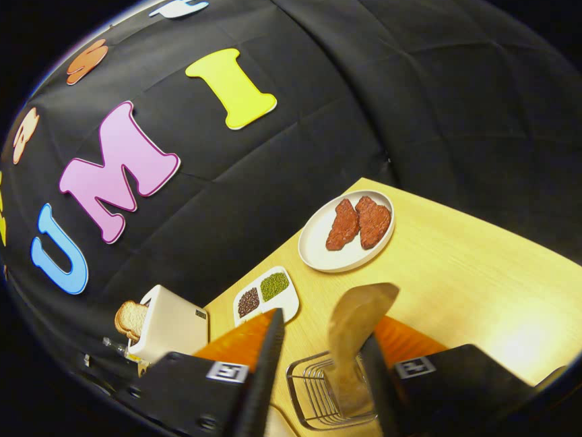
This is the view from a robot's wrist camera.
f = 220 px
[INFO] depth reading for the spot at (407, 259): 29.4 centimeters
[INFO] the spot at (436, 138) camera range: 54.9 centimeters
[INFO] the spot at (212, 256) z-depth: 62.7 centimeters
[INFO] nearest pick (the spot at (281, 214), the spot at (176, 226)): the spot at (176, 226)
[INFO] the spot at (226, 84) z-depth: 50.8 centimeters
